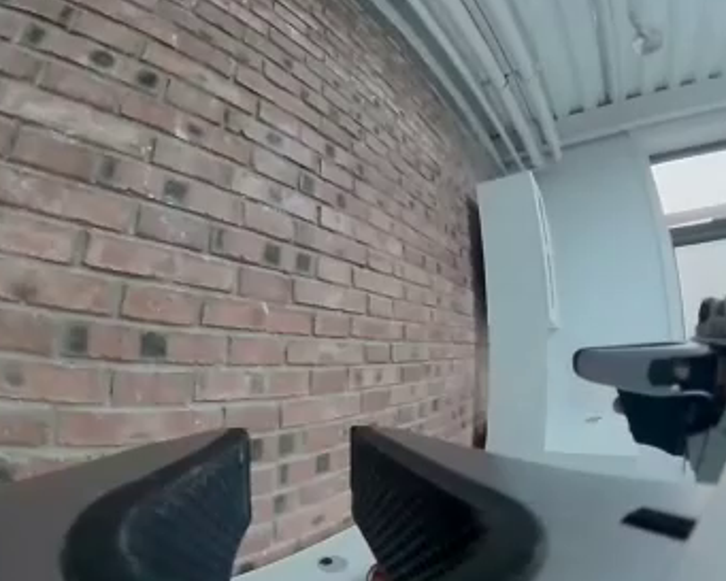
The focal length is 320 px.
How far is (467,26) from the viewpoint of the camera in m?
1.161

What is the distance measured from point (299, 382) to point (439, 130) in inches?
50.78

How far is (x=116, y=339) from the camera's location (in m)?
0.338

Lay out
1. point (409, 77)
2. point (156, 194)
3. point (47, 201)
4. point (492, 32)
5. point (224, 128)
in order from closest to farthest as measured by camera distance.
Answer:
point (47, 201), point (156, 194), point (224, 128), point (409, 77), point (492, 32)

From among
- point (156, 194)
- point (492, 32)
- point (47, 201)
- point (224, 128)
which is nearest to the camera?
point (47, 201)

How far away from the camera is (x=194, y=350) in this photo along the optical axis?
0.432 metres

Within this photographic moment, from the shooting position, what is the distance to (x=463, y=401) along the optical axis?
1275 millimetres

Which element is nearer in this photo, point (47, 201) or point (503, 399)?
point (47, 201)

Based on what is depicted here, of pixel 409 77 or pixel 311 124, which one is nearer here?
pixel 311 124

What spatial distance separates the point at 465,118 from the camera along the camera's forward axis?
181.5 cm

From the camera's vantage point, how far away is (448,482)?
0.070 m

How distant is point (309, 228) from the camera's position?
0.650 meters

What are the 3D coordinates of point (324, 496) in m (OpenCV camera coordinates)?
(-0.067, 0.446, 0.628)

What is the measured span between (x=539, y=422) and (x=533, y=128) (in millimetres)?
1923

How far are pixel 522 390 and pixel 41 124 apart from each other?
5.189ft

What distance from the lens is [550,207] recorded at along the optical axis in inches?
89.68

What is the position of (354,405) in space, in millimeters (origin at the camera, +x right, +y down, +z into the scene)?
(-14, 266, 727)

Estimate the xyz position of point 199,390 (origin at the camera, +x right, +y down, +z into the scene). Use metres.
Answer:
(-0.241, 0.156, 0.431)

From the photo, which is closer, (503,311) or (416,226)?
(416,226)

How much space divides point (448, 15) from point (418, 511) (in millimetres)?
1788

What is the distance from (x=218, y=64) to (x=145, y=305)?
1.555ft

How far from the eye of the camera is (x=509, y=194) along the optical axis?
4.533 ft
